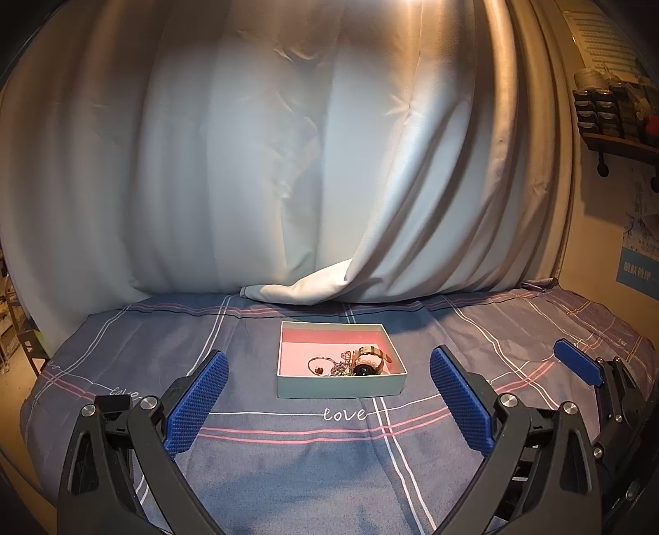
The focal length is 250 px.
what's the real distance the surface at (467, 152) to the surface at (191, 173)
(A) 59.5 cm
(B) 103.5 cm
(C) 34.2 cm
(A)
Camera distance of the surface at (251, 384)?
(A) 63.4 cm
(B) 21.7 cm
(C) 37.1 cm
(C)
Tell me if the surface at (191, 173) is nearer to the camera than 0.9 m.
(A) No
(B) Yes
(B)
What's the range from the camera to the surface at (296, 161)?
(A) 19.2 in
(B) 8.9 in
(A)
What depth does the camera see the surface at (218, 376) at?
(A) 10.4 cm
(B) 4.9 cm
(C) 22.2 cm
(A)
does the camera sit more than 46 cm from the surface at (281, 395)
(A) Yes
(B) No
(B)
